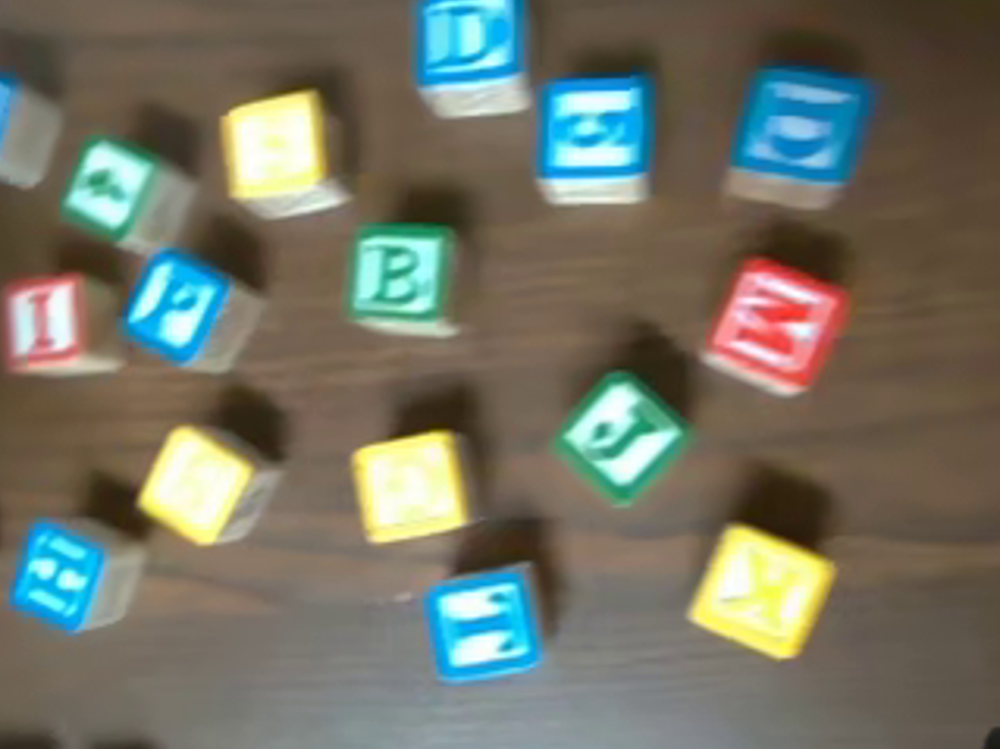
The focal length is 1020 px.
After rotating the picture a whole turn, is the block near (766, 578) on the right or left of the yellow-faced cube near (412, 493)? right
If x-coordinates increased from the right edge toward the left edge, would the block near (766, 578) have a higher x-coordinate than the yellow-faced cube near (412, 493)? no
